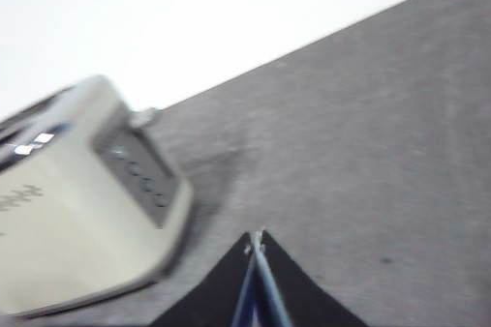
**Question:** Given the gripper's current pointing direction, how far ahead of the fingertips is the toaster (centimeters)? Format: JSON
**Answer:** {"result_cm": 22.7}

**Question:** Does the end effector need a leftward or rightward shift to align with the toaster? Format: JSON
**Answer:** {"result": "left"}

